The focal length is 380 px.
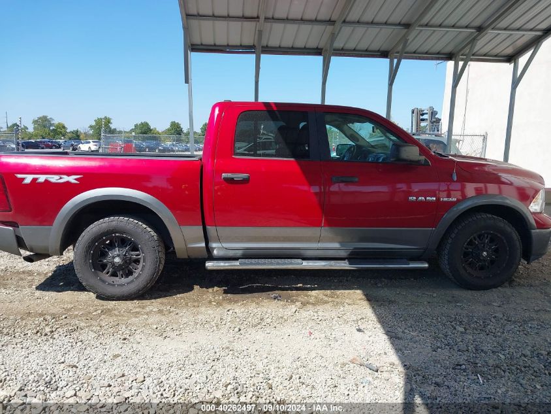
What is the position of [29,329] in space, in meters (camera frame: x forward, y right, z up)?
(3.34, -2.16, -1.08)

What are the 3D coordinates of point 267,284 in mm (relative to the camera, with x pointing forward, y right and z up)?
(4453, -88, -903)

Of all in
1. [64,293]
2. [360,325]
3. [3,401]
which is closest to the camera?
[3,401]

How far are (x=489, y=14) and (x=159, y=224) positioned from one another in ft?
24.4

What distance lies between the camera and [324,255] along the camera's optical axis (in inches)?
161

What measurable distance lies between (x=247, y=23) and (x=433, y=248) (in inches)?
222

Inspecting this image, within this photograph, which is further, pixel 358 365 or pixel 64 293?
pixel 64 293

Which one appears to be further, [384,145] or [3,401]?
[384,145]

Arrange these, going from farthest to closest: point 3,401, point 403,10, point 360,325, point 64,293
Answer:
point 403,10 > point 64,293 > point 360,325 > point 3,401

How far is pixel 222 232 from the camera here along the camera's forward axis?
393cm

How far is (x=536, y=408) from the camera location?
95.4 inches

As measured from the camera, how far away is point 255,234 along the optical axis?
13.0ft

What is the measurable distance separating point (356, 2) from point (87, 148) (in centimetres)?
4675

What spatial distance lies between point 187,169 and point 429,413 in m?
2.85

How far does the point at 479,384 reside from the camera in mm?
2651

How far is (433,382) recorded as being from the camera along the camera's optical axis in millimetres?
2667

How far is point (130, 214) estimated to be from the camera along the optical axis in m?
3.93

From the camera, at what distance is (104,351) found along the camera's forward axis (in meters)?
3.02

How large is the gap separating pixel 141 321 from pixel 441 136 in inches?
507

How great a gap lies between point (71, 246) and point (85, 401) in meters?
3.82

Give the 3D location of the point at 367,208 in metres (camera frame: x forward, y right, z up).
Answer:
(3.95, 0.95, -0.02)

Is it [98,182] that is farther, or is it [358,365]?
[98,182]

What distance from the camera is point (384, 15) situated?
7.33m
